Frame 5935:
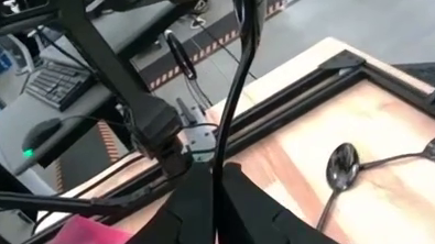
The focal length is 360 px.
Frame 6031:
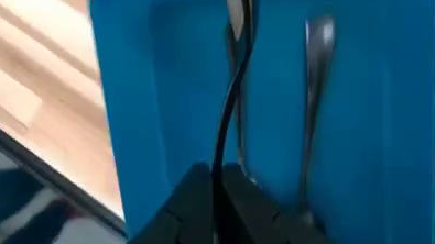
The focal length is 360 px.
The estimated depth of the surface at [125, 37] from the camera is 0.255 m.
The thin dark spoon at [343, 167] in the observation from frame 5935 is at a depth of 0.510 m.
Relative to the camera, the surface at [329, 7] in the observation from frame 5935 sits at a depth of 2.633 m.
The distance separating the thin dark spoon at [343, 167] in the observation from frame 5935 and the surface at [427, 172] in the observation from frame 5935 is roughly 0.097 m.
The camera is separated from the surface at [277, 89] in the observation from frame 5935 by 0.729 m.
